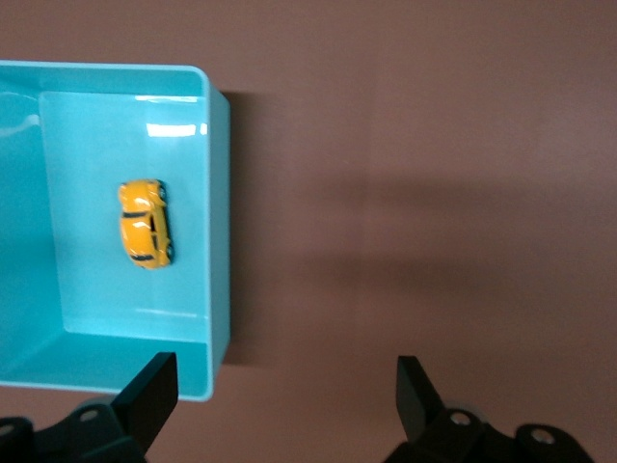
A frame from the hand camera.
Prompt: Can you see whether the point at (545, 75) or the point at (382, 365) is farther from the camera?
Response: point at (382, 365)

Prompt: Can you see whether the point at (64, 332) or the point at (289, 78) is farther from the camera?
Response: point at (64, 332)

Prompt: If I'm looking through this camera, how far away is the point at (18, 289) (cm)?
Response: 42.2

Prompt: How far is the point at (64, 332) to the point at (18, 289) (cm)?
Response: 9.0

Prompt: Range to the point at (295, 258) (cm)?
Response: 44.6

